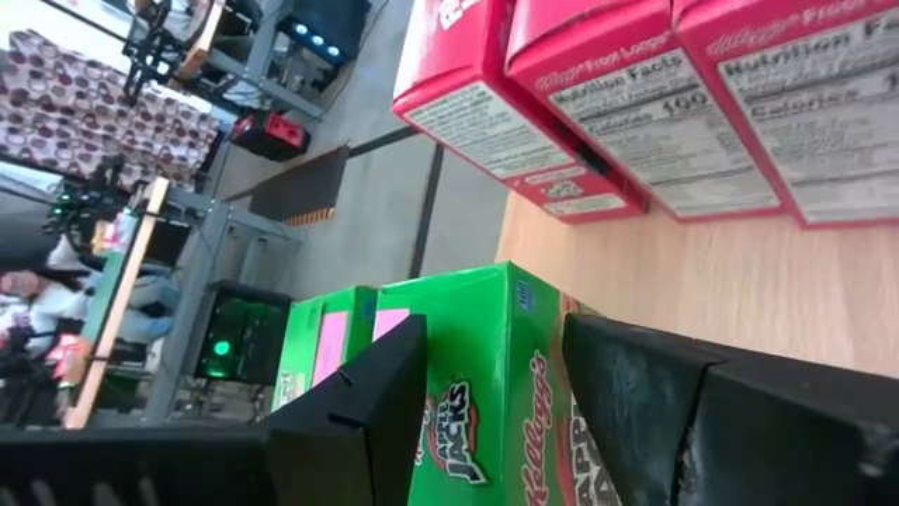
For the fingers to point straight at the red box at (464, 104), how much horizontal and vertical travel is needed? Slide 7 millimeters to the left and 52 millimeters up.
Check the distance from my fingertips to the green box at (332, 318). Something like 46 millimeters.
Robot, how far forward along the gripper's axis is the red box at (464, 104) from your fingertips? Looks like 52 millimeters.
